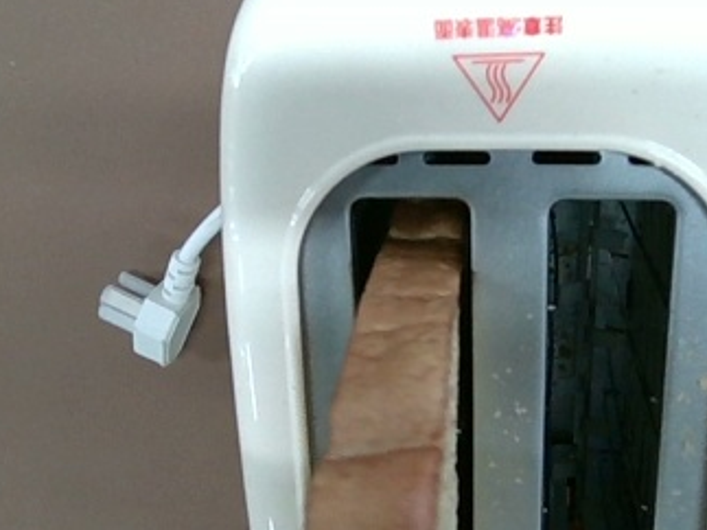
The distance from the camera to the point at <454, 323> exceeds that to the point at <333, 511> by 0.032m.
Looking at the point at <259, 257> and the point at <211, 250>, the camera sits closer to the point at <259, 257>.
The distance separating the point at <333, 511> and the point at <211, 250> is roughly 0.237m.
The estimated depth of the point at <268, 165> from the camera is 0.173m.
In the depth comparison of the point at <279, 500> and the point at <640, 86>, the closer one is the point at <640, 86>.
